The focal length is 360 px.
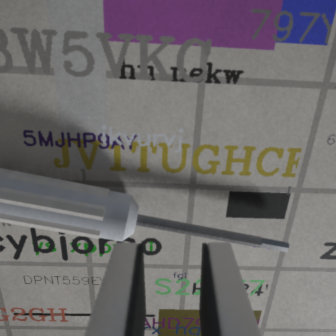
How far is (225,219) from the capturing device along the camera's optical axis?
126 millimetres

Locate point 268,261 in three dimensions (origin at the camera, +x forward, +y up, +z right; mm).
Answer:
(135, -35, 38)

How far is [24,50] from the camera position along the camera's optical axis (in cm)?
9.8

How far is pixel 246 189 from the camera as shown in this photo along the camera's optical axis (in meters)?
0.120

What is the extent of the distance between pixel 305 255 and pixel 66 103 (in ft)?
0.331

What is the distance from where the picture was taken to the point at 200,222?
0.415 feet

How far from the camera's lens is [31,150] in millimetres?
113

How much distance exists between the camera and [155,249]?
0.132m

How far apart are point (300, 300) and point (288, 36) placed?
0.105 m

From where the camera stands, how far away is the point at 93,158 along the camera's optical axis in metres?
0.114

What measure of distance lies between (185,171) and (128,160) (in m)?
0.019

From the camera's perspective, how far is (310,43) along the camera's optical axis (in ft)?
0.319

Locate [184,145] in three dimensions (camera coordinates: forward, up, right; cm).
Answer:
(11.2, 0.7, 0.5)

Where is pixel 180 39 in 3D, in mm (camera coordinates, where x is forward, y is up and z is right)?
(97, 34, 3)

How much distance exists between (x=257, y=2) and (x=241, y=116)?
3.1 cm

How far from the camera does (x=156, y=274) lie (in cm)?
13.8

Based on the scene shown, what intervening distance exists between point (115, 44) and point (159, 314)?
0.108 metres
